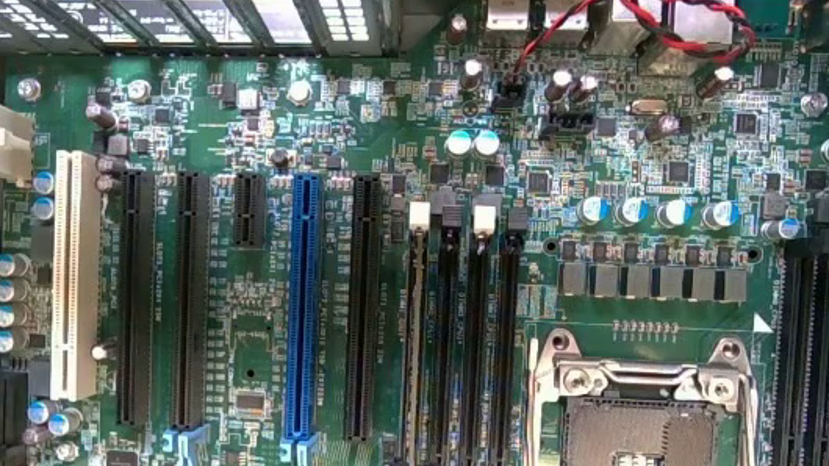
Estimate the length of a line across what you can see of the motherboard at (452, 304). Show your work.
Real size ≈ 26.9 cm
Edges: (1, 323), (784, 291)
Size in pixels = √((784 − 1)² + (323 − 291)²) = 784 px
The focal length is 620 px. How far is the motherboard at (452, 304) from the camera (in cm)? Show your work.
Depth = focal length × real size / size in pixels = 620 × 26.9 / 784 = 21.3 cm
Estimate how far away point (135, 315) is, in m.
0.215
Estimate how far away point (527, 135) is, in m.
0.208
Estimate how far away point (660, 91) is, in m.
0.203
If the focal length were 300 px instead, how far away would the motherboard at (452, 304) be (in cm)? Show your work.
Depth = focal length × real size / size in pixels = 300 × 26.9 / 784 = 10.3 cm
